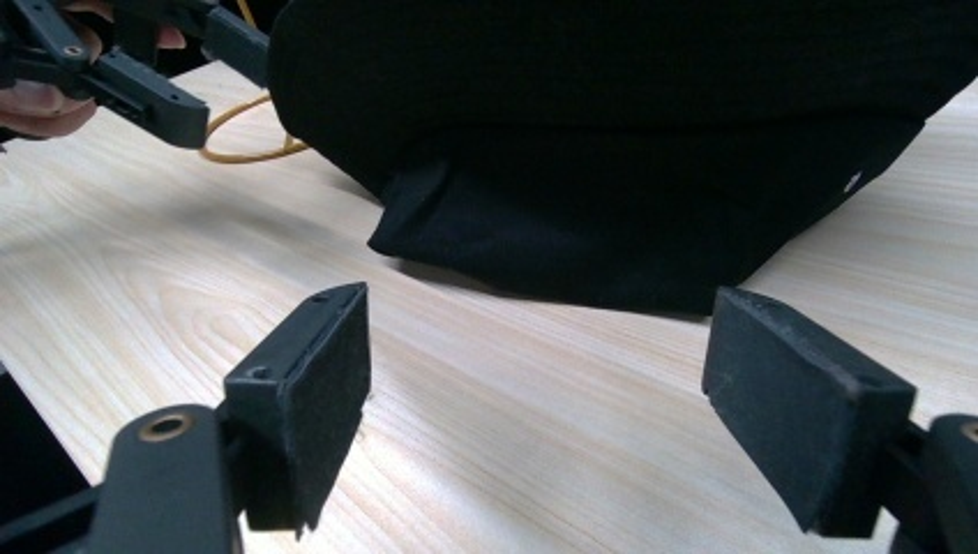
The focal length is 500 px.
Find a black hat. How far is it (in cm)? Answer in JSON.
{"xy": [598, 146], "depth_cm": 18.5}
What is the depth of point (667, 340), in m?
0.18
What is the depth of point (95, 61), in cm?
19.8
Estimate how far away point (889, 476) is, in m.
0.07
